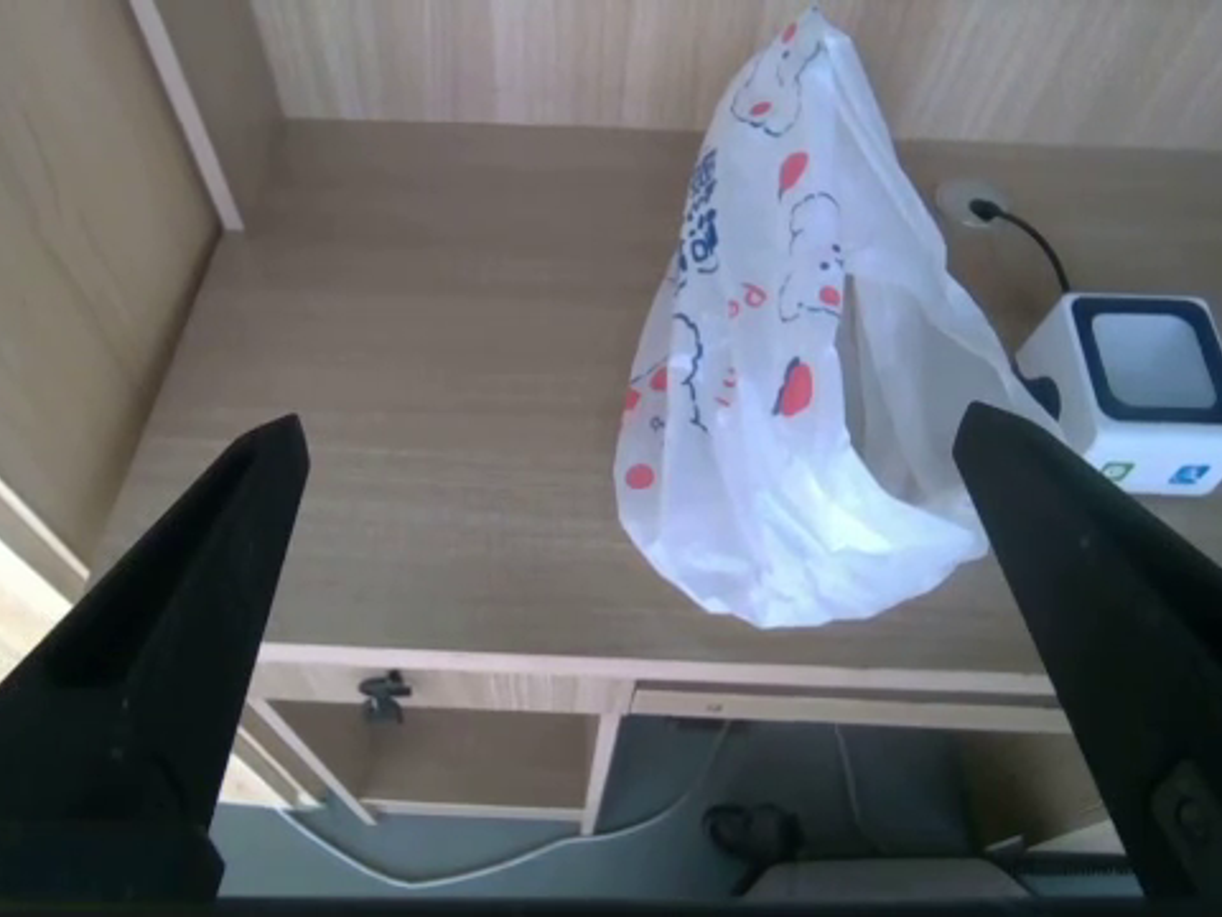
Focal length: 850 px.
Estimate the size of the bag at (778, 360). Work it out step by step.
Real size ≈ 27.0 cm
Opposite edges: (688, 192), (905, 598)
Size in the image = √((905 - 688)² + (598 - 192)²) = 460 px
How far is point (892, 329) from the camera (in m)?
0.56
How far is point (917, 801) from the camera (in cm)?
110.0
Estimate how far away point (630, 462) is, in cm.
49.0
